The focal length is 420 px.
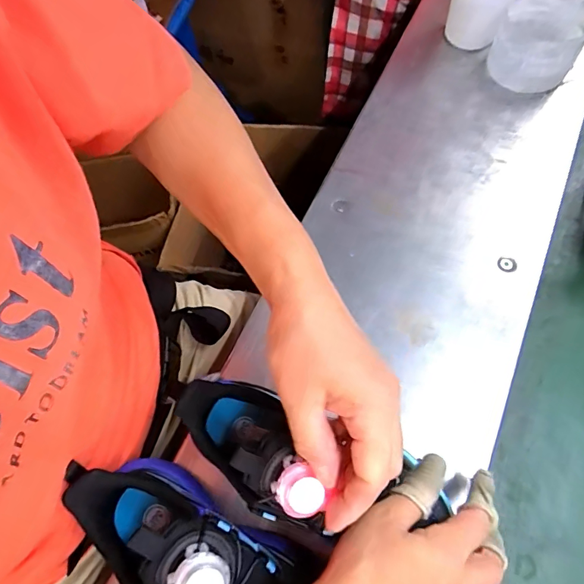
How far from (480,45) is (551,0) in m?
0.079

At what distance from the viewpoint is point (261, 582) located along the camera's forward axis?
0.803ft

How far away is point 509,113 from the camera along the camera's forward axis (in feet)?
1.660

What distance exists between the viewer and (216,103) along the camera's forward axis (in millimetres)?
274

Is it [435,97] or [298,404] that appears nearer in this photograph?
[298,404]

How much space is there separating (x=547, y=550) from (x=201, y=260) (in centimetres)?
60.0

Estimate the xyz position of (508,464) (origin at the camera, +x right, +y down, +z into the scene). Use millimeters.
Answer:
(185, 148, 352)

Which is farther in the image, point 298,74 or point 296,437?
point 298,74

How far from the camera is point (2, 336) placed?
0.169 meters

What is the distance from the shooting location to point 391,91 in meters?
0.535

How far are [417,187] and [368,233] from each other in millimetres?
81

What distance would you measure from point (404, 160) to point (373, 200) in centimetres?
6.5

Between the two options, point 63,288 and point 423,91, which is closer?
point 63,288

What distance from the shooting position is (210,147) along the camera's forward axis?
0.258m

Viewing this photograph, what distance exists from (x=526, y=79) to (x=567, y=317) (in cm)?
28.7

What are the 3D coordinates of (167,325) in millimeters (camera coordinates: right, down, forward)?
(-123, 34, 408)

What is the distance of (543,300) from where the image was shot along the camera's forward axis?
0.417m

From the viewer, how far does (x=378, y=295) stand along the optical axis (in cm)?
40.3

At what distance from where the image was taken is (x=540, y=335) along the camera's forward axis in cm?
40.2

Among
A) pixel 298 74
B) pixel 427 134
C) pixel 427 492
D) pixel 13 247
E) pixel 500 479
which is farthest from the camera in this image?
pixel 298 74

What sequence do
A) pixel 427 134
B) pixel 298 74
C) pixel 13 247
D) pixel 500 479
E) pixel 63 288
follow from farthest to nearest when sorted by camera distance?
pixel 298 74
pixel 427 134
pixel 500 479
pixel 63 288
pixel 13 247

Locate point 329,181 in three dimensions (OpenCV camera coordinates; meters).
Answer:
(0.042, -0.123, 0.473)

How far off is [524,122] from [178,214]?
0.520m
